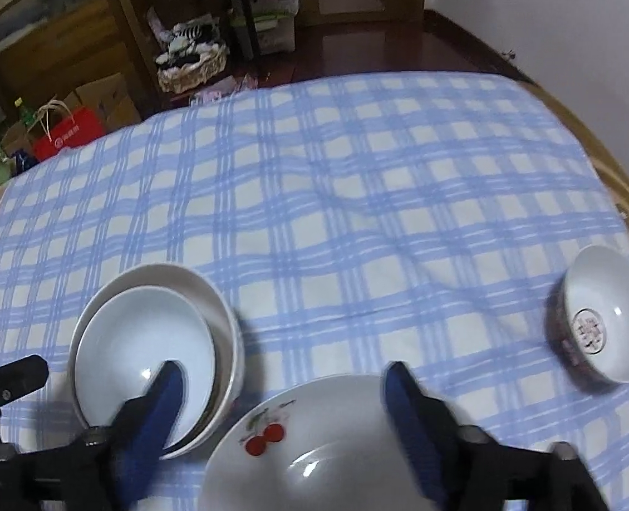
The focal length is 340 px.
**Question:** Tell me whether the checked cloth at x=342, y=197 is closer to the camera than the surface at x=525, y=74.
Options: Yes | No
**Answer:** Yes

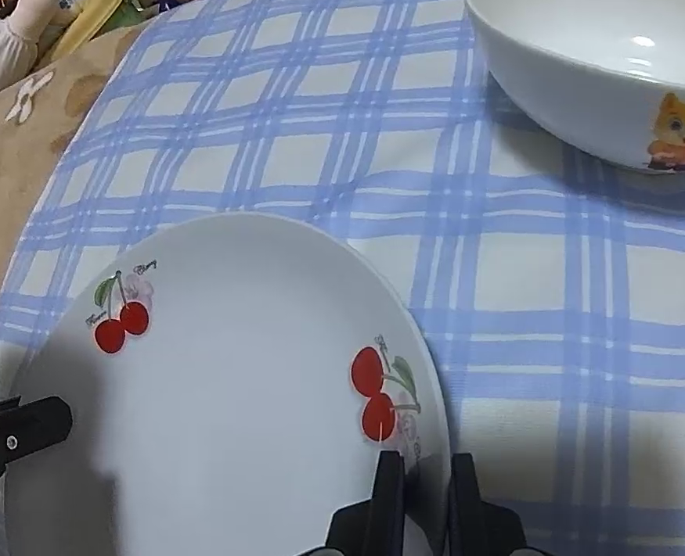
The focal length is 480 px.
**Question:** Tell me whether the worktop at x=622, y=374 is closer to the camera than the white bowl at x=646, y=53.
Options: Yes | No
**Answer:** Yes

